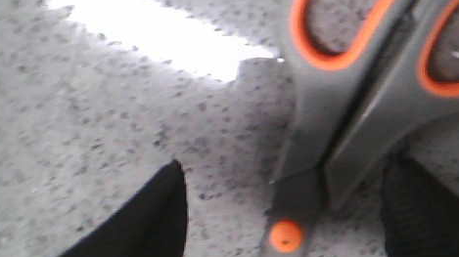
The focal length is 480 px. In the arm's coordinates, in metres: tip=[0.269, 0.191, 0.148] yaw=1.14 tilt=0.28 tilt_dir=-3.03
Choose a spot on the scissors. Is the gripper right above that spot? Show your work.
Scissors: at (363, 55)
Where the gripper would land: (304, 156)
Gap right in the picture ≈ 0.018 m
Gap up in the picture ≈ 0.031 m
Picture right, in the arm's axes = (cos(yaw), sin(yaw)) = (cos(1.14), sin(1.14)) = (0.418, 0.909)
Picture up, in the arm's axes = (-sin(yaw), cos(yaw)) = (-0.909, 0.418)
Move = gap right × picture right + gap up × picture up = 0.018 × (0.418, 0.909) + 0.031 × (-0.909, 0.418) = (-0.021, 0.029) m
Goal = tip + move = (0.269, 0.191) + (-0.021, 0.029) = (0.248, 0.220) m
Length of the move = √((-0.021)² + 0.029²) = 0.036 m
Lined up (within 0.02 m)? 0.036 ≥ 0.02, so no
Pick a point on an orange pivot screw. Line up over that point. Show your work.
Orange pivot screw: at (285, 235)
Where the gripper would land: (304, 156)
Gap right in the picture ≈ -0.007 m
Gap up in the picture ≈ -0.023 m
Picture right, in the arm's axes = (cos(yaw), sin(yaw)) = (cos(1.14), sin(1.14)) = (0.418, 0.909)
Picture up, in the arm's axes = (-sin(yaw), cos(yaw)) = (-0.909, 0.418)
Move = gap right × picture right + gap up × picture up = -0.007 × (0.418, 0.909) + (-0.023) × (-0.909, 0.418) = (0.018, -0.016) m
Goal = tip + move = (0.269, 0.191) + (0.018, -0.016) = (0.287, 0.175) m
Length of the move = √(0.018² + (-0.016)²) = 0.024 m
Lined up before moving (within 0.02 m)? 0.024 ≥ 0.02, so no
